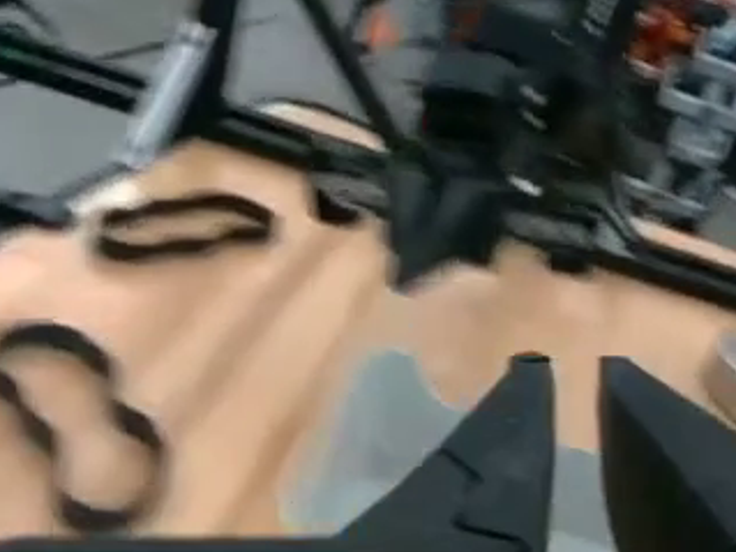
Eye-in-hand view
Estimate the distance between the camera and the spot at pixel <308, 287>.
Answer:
20.6 inches
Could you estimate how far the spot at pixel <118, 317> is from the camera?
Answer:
17.7 inches
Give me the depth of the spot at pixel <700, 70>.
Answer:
68.1 inches
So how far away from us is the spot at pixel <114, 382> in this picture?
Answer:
15.7 inches
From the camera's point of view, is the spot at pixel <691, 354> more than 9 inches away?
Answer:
Yes
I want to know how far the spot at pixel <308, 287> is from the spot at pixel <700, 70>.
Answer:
61.7 inches
